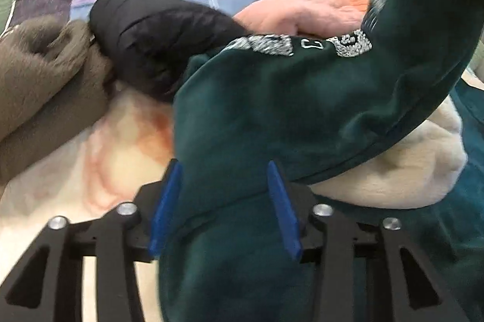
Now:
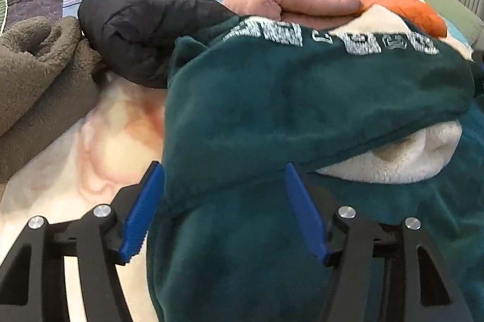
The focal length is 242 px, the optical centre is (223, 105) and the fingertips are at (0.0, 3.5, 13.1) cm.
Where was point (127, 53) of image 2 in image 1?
[142, 65]
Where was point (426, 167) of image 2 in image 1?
[427, 191]
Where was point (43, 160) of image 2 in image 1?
[47, 167]
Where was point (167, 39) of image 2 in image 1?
[182, 54]
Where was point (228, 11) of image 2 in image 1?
[242, 28]
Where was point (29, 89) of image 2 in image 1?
[38, 93]
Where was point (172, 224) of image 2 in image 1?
[181, 243]
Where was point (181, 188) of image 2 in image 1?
[190, 205]
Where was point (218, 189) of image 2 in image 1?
[224, 204]
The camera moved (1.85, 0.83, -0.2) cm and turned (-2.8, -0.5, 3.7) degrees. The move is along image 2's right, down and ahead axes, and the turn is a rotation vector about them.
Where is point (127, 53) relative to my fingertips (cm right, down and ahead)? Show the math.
Same point in image 1: (142, 65)
Lens distortion: too large to triangulate
Depth ≈ 24.9 cm
Right of the camera ≈ -10.8 cm
Down from the camera ≈ -5.8 cm
From the fingertips = (right, down, depth) − fingertips = (-10.8, -5.8, 24.9) − (0.0, 3.5, 13.1) = (-10.8, -9.3, 11.8) cm
Would closing now pinch that exact spot? no
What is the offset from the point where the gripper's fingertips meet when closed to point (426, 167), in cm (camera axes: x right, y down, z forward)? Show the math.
Same point in image 1: (427, 191)
Lens distortion: too large to triangulate
Depth ≈ 16.9 cm
Right of the camera ≈ 20.0 cm
Down from the camera ≈ 6.2 cm
From the fingertips = (right, down, depth) − fingertips = (20.0, 6.2, 16.9) − (0.0, 3.5, 13.1) = (20.0, 2.7, 3.8) cm
Would closing now pinch that exact spot? no
